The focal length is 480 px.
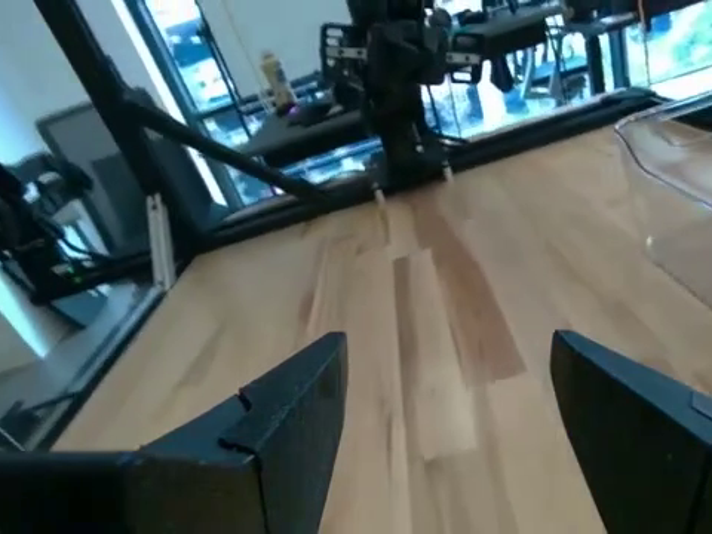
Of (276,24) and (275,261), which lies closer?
(275,261)

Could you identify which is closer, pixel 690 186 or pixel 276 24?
pixel 690 186

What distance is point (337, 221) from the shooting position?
2.309 feet

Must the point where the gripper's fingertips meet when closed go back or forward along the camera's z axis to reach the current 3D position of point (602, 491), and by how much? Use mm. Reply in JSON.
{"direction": "back", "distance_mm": 28}

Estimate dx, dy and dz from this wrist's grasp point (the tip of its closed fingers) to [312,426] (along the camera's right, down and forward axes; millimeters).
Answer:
(-30, 7, -27)

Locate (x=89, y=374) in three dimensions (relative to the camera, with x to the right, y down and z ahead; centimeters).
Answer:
(-28.1, 11.4, 54.1)

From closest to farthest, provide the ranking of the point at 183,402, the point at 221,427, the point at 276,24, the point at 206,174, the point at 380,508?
the point at 221,427, the point at 380,508, the point at 183,402, the point at 206,174, the point at 276,24

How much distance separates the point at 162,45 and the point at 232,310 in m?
3.46

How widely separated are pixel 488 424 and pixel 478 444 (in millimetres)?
16

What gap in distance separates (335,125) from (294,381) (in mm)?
1043

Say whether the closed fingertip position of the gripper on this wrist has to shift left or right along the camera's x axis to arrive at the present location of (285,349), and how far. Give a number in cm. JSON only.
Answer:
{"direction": "left", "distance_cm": 8.6}

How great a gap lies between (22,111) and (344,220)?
256.2cm

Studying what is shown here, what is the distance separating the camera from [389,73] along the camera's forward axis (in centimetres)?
50.4

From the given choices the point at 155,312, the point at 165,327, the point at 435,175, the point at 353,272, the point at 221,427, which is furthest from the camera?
the point at 435,175

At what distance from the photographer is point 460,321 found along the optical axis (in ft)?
1.28

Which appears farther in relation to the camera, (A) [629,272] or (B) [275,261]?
(B) [275,261]

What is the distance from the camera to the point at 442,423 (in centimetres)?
30.3

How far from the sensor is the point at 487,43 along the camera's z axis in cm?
52.5

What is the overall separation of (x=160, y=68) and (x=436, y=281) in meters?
3.57

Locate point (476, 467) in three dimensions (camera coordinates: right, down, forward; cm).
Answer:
(6.9, 11.4, 26.6)

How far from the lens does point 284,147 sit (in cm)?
109.6

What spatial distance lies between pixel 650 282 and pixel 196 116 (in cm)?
372.4

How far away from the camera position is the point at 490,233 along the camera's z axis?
507mm

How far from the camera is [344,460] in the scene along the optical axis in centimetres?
30.9

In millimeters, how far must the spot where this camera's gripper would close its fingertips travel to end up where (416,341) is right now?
285

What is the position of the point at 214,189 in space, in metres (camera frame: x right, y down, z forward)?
(-0.237, -0.132, 0.845)

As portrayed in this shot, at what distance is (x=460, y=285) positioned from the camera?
437 millimetres
